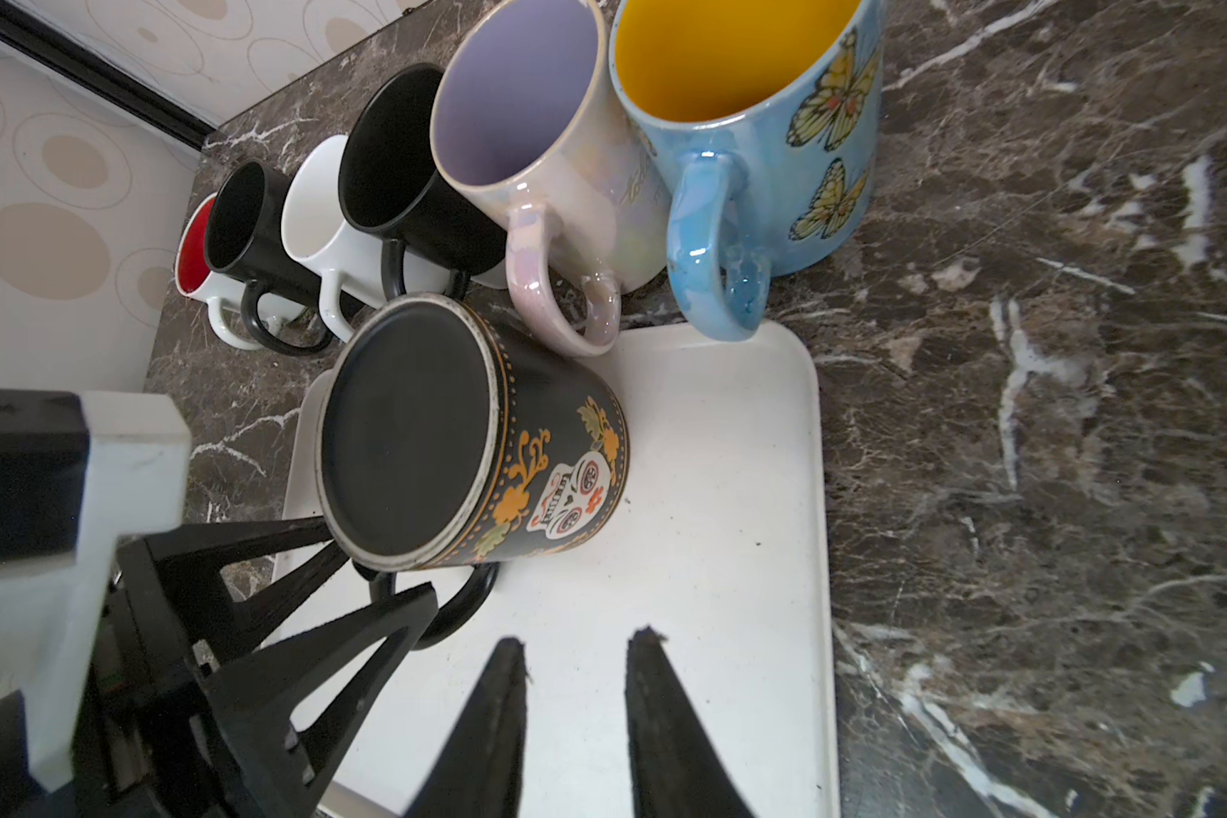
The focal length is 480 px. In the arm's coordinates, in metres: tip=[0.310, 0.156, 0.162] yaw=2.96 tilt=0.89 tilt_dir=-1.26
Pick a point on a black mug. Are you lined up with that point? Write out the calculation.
Black mug: at (393, 180)
Spot straight below the gripper: (735, 587)
Gap right in the image ≈ -0.163 m
Gap up in the image ≈ 0.216 m
Image right, in the arm's axes = (cos(yaw), sin(yaw)) = (cos(2.96), sin(2.96)) = (-0.984, 0.181)
Image up, in the arm's axes = (-sin(yaw), cos(yaw)) = (-0.181, -0.984)
Move = gap right × image right + gap up × image up = -0.163 × (-0.984, 0.181) + 0.216 × (-0.181, -0.984) = (0.121, -0.242) m
New position = tip + move = (0.310, 0.156) + (0.121, -0.242) = (0.431, -0.086) m
Distance to move = √(0.121² + (-0.242)²) = 0.271 m
Lined up (within 0.02 m)? 0.271 ≥ 0.02, so no
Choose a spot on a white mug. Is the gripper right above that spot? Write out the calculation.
White mug: at (331, 245)
Spot straight below the gripper: (735, 587)
Gap right in the image ≈ -0.199 m
Gap up in the image ≈ 0.179 m
Image right, in the arm's axes = (cos(yaw), sin(yaw)) = (cos(2.96), sin(2.96)) = (-0.984, 0.181)
Image up, in the arm's axes = (-sin(yaw), cos(yaw)) = (-0.181, -0.984)
Move = gap right × image right + gap up × image up = -0.199 × (-0.984, 0.181) + 0.179 × (-0.181, -0.984) = (0.163, -0.212) m
New position = tip + move = (0.310, 0.156) + (0.163, -0.212) = (0.473, -0.056) m
Distance to move = √(0.163² + (-0.212)²) = 0.267 m
Lined up (within 0.02 m)? 0.267 ≥ 0.02, so no
